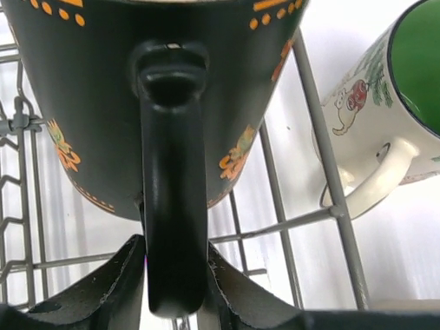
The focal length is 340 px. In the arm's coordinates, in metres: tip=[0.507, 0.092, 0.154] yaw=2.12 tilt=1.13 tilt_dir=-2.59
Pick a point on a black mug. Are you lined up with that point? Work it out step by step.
Black mug: pixel (160, 97)
Where the gripper would land, going straight down: (168, 241)
Error right in the picture ≈ -0.001 m
Error up in the picture ≈ 0.025 m
Picture right, in the arm's axes = (cos(yaw), sin(yaw)) = (cos(2.12), sin(2.12)) = (-0.522, 0.853)
Picture up, in the arm's axes = (-sin(yaw), cos(yaw)) = (-0.853, -0.522)
Move = error right · picture right + error up · picture up = -0.001 · (-0.522, 0.853) + 0.025 · (-0.853, -0.522) = (-0.021, -0.014) m
Goal = tip + move = (0.507, 0.092) + (-0.021, -0.014) = (0.486, 0.078) m
Distance to move = √((-0.021)² + (-0.014)²) = 0.025 m
Lined up (within 0.02 m)? 0.025 ≥ 0.02, so no
